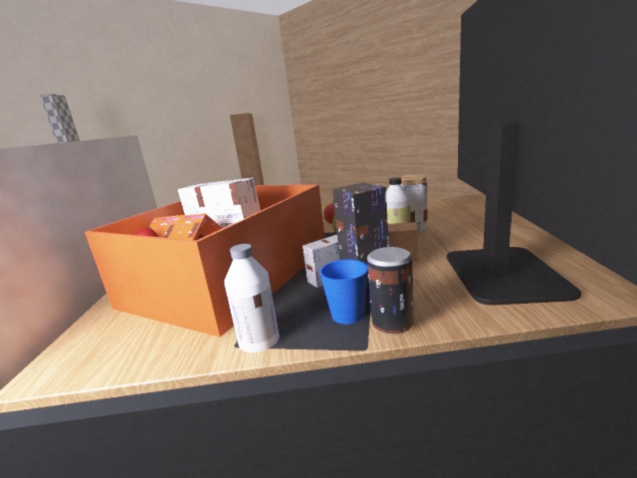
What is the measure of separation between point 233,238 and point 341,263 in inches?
7.55

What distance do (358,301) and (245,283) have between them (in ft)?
0.605

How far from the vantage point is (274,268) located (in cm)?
69.7

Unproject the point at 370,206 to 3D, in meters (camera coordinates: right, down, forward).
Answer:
(0.093, -0.057, 0.609)

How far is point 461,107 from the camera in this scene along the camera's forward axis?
0.826 metres

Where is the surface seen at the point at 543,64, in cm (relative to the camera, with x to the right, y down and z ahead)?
(30.7, -23.8, 46.8)

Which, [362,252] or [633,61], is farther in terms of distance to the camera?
[362,252]

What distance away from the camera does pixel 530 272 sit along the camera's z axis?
2.101ft

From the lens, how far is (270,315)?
0.522 m

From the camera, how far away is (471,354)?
29.4 centimetres

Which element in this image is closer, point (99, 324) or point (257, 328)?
point (257, 328)

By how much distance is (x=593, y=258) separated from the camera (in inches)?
15.68

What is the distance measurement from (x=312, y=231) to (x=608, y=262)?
56.2cm

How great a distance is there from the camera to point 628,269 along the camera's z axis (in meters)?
0.348

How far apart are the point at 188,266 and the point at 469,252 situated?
1.892 feet

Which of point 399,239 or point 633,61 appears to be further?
point 399,239

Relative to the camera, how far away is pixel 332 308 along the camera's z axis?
56.6cm
